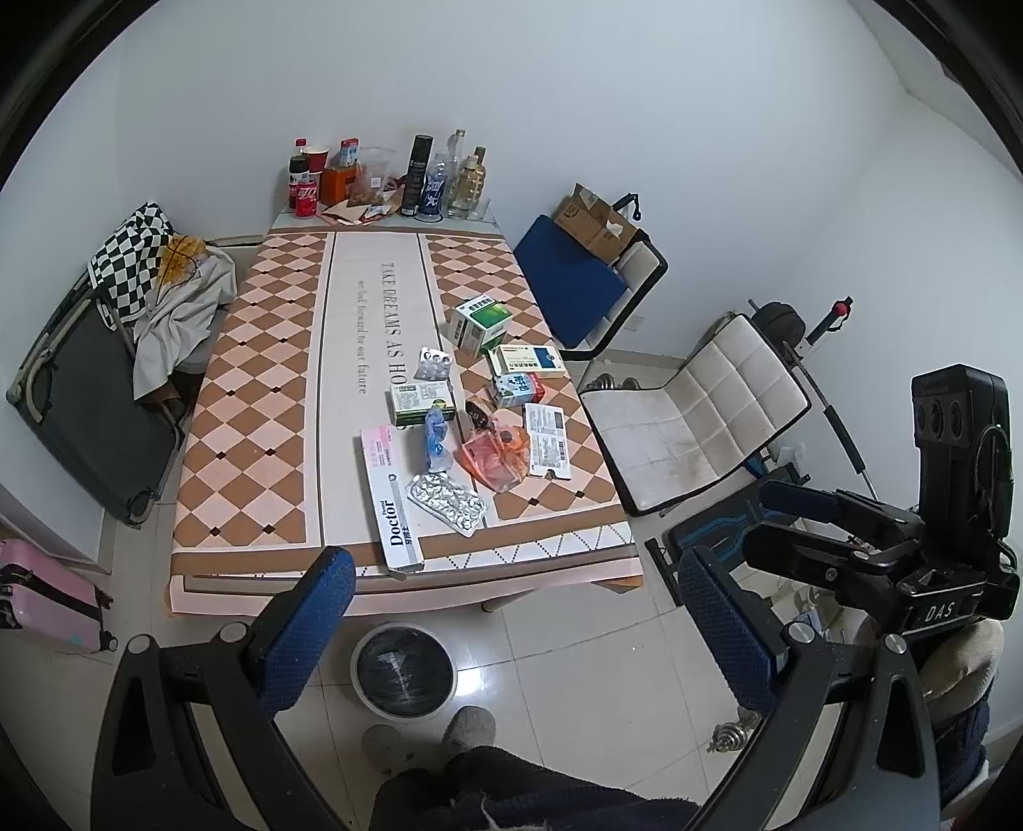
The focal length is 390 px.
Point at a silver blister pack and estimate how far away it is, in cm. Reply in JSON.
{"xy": [452, 503], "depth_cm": 52.2}
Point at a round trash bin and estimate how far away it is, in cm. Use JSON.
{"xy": [403, 673], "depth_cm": 88.6}
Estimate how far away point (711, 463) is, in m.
1.158
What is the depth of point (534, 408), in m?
0.658
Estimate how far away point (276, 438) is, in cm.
49.0
